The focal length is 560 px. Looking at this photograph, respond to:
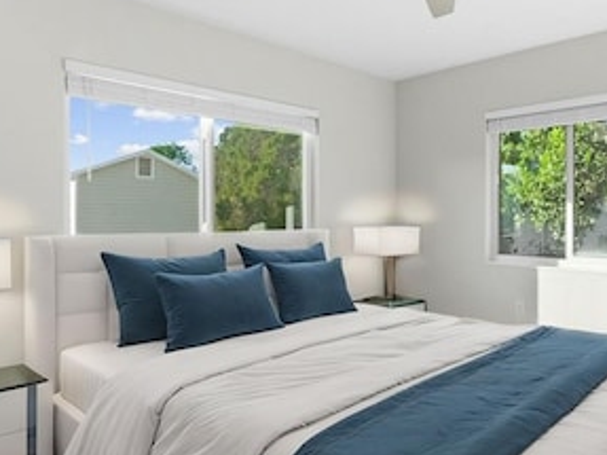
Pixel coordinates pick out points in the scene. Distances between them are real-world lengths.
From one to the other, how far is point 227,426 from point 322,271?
179cm

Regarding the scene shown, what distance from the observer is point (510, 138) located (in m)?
4.46

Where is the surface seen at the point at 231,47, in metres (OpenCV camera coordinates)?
(-0.49, -1.29, 4.01)

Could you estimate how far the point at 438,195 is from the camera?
4903mm

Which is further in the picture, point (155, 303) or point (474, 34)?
point (474, 34)

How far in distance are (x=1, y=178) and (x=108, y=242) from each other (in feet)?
2.04

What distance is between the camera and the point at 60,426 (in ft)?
9.32

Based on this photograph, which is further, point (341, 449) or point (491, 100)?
point (491, 100)

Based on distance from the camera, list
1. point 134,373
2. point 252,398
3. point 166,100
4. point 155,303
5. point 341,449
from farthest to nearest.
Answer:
point 166,100, point 155,303, point 134,373, point 252,398, point 341,449

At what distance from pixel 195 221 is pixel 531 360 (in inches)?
96.9

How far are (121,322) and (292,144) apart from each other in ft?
7.21

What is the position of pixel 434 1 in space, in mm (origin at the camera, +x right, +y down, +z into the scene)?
(626, -1064, 2533)

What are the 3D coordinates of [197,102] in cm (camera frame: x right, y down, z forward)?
(-70, -86, 386)

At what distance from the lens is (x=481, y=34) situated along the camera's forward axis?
3.90 m

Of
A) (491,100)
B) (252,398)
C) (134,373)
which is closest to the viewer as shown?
(252,398)

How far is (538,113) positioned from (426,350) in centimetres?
253

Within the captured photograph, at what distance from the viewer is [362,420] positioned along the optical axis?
1.73 m

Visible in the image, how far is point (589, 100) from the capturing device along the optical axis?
381 cm

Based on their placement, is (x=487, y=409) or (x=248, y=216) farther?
(x=248, y=216)

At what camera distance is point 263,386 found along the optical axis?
6.92 ft

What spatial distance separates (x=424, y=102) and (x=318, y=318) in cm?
257

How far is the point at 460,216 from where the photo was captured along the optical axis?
4.74 m

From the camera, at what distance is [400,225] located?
516cm
